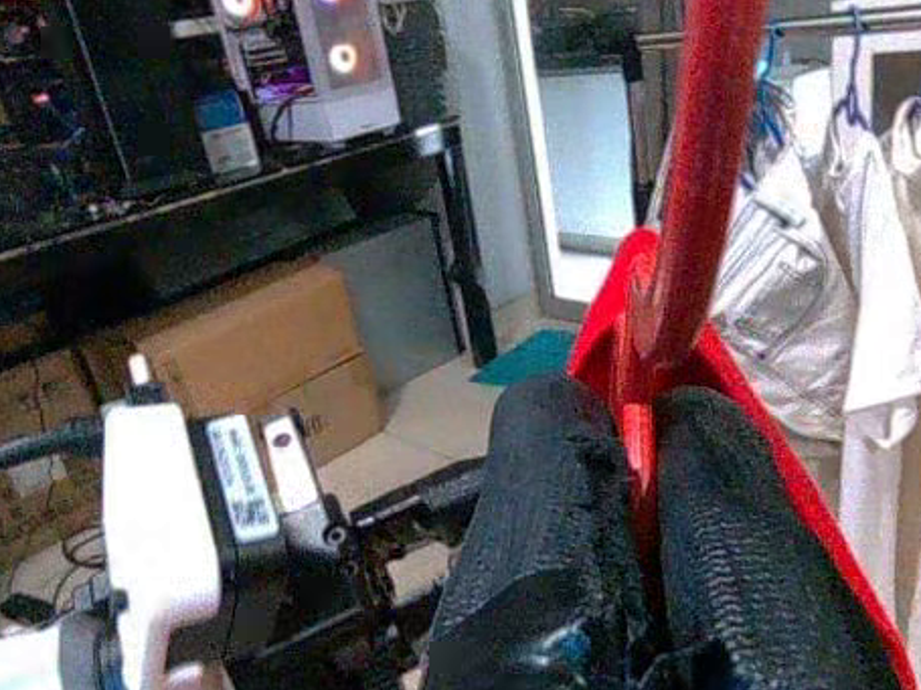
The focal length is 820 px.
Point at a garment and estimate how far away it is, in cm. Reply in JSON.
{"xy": [893, 349], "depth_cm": 68.7}
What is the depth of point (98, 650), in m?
0.21
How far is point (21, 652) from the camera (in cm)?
21.3
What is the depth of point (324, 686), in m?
0.21
